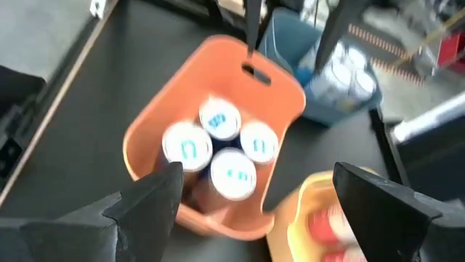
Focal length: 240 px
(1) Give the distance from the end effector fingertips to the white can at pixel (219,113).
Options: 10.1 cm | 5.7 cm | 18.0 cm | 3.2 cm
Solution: 18.0 cm
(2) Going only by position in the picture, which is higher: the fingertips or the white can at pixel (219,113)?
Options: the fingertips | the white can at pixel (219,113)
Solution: the white can at pixel (219,113)
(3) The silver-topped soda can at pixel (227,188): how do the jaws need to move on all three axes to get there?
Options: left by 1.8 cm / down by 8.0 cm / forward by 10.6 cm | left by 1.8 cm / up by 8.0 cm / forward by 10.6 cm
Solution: left by 1.8 cm / down by 8.0 cm / forward by 10.6 cm
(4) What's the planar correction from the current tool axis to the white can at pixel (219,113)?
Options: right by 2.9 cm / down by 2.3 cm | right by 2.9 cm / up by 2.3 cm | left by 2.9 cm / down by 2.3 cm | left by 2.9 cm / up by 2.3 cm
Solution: left by 2.9 cm / down by 2.3 cm
